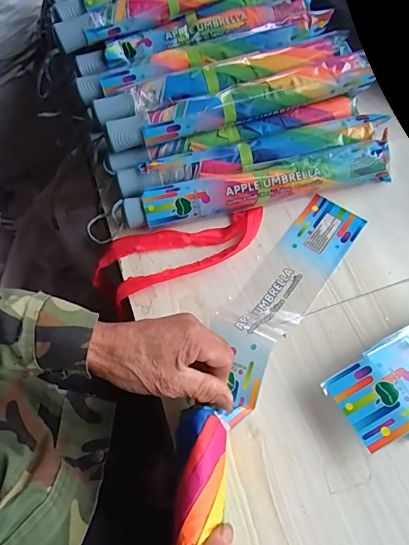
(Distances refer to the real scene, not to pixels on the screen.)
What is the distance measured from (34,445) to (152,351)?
0.193 metres

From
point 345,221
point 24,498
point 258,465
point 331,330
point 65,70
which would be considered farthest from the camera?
point 65,70

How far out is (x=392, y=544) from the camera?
364mm

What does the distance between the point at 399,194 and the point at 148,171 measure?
0.328 metres

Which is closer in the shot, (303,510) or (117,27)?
(303,510)

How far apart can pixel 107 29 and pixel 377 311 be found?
1.680ft

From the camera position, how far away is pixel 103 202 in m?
0.530

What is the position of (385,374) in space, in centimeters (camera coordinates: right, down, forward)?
(17.9, 10.1, 39.5)

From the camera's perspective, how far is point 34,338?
13.14 inches

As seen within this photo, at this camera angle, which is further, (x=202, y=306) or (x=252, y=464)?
(x=202, y=306)

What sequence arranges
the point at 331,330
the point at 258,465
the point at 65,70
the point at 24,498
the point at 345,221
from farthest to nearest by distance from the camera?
the point at 65,70, the point at 345,221, the point at 331,330, the point at 258,465, the point at 24,498

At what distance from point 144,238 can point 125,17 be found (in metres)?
0.314

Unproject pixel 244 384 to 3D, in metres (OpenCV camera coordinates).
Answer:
(0.040, 0.111, 0.399)

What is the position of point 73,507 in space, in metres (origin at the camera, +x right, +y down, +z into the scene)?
(-0.127, 0.228, 0.388)

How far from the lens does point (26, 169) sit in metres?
0.941

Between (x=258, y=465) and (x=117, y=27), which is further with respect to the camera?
(x=117, y=27)

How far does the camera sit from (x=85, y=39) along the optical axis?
55.3 cm

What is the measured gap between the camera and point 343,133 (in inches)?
20.39

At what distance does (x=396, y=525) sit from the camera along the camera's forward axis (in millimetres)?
370

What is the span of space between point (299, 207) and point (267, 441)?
0.288m

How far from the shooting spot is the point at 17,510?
0.344m

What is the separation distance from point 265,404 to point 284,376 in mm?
36

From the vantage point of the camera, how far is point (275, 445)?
40.4 cm
